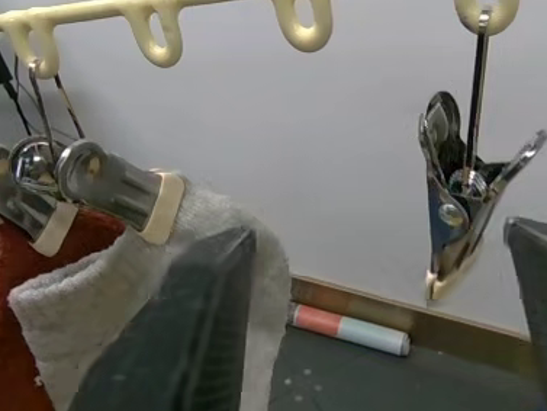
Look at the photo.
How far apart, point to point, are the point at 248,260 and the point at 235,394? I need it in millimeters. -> About 22 millimeters
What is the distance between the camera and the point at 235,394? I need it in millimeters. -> About 81 millimeters
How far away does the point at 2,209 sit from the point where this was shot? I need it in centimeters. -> About 18.1 centimeters
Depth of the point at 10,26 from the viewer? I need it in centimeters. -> About 15.6 centimeters
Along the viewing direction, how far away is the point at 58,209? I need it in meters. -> About 0.182 meters
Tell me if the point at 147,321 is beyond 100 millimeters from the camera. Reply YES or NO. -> NO
